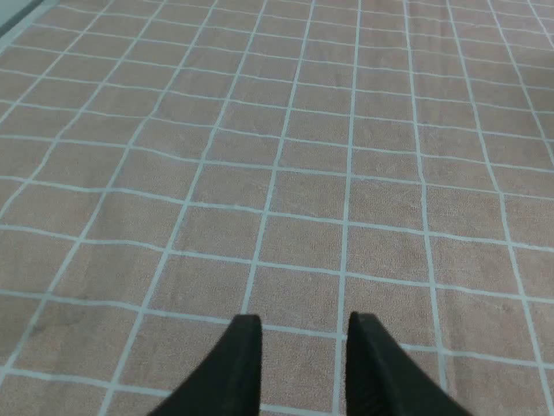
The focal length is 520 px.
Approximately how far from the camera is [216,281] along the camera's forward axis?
268mm

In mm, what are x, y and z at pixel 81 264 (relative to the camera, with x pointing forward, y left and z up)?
(269, 100, -29)

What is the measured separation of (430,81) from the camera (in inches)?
17.09

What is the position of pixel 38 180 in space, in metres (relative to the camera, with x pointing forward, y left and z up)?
(0.312, 0.141, 0.016)

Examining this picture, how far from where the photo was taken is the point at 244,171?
33.2 centimetres

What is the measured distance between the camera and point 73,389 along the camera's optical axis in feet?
0.725

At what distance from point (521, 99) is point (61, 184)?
0.353 metres

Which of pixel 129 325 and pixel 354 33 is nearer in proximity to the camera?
pixel 129 325

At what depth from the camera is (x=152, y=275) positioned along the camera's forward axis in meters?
0.268

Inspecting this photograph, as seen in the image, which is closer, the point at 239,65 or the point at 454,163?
the point at 454,163

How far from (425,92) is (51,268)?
30.5 cm

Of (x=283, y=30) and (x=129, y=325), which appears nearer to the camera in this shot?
(x=129, y=325)

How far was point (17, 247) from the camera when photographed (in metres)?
0.274

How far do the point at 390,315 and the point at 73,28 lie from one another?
366 millimetres

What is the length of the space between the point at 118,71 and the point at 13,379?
25.7 cm

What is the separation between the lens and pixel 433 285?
0.276 m

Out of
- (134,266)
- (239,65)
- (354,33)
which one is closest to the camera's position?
(134,266)

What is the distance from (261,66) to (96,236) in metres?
0.214

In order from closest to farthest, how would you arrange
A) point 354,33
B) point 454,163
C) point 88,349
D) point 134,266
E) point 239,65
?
point 88,349, point 134,266, point 454,163, point 239,65, point 354,33

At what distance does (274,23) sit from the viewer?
0.486 meters

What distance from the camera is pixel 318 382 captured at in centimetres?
23.1

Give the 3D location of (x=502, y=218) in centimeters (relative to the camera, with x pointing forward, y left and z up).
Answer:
(31.9, -13.9, -0.6)

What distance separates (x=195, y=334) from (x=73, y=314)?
2.33 inches
